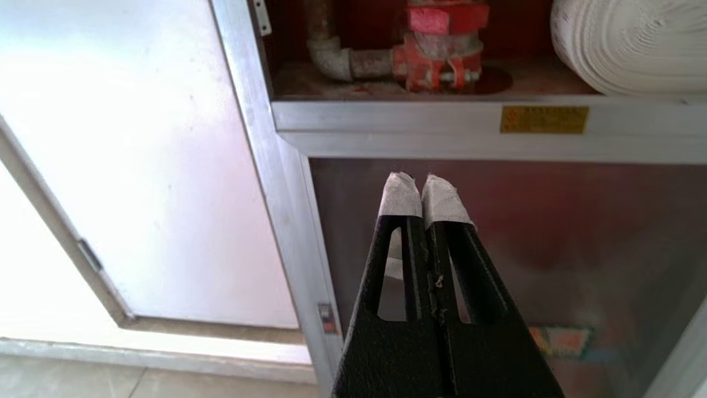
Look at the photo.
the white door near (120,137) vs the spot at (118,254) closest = the white door near (120,137)
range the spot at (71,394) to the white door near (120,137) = 91.3 centimeters
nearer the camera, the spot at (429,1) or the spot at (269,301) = the spot at (429,1)
